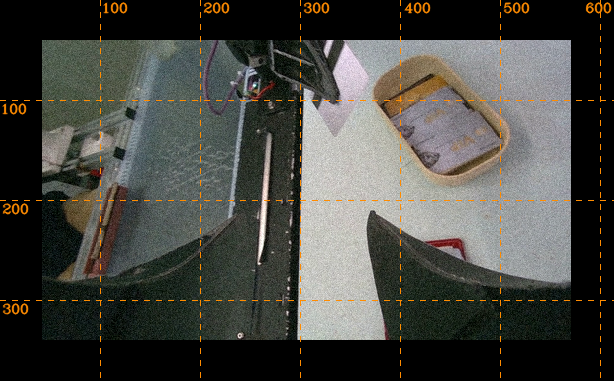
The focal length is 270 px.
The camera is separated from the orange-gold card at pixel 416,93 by 386 mm.
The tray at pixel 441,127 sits 346 mm from the camera.
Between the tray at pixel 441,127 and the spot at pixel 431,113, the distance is 25 mm.
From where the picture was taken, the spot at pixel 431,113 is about 358 mm away.
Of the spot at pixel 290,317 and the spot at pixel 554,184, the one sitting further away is the spot at pixel 290,317.
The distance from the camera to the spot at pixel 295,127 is 485 mm.
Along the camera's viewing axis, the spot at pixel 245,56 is 458 mm out.
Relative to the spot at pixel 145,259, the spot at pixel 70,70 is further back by 718 mm.
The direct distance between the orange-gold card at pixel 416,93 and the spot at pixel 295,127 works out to 206 mm.
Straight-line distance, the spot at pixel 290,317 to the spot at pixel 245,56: 425 mm.
